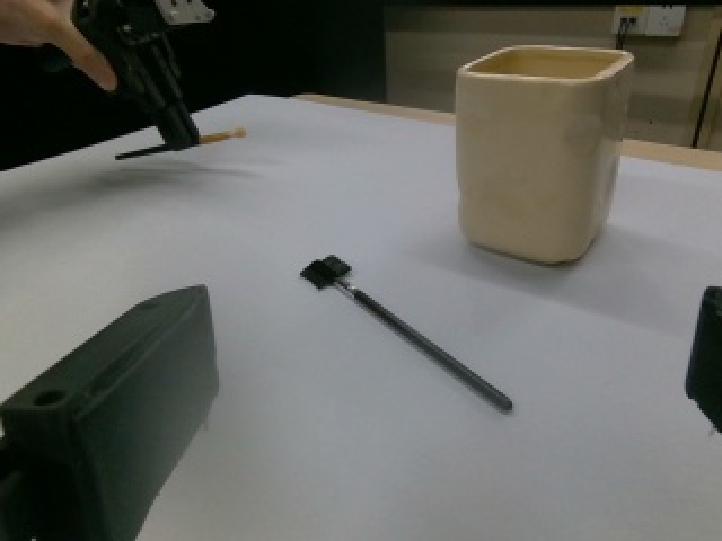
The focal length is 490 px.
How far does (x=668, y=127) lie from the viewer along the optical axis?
1.330m

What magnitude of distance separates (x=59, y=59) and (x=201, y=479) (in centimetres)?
42.0

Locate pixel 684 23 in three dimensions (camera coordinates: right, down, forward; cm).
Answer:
(83.8, -64.1, 118.7)

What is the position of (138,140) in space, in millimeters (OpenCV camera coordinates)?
(-264, -155, 609)

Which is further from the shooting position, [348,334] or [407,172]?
[407,172]

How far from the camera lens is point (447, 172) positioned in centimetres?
42.8

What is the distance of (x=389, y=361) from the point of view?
24.2 cm

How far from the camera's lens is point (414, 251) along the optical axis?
0.325 meters

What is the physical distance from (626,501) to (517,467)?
39 millimetres

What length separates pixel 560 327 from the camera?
0.803 ft

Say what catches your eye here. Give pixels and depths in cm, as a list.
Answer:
- cream cup [540, 147]: 24.8 cm
- slim brush [219, 138]: 54.7 cm
- small black brush [407, 330]: 25.5 cm

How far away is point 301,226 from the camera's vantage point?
1.227ft

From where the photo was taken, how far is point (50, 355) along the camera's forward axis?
0.932 ft

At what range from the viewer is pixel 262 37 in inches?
49.30

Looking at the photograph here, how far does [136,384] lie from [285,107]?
2.124ft

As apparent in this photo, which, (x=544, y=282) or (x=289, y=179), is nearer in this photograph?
(x=544, y=282)

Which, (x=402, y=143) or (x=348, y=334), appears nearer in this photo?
(x=348, y=334)

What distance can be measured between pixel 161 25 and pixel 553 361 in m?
0.398
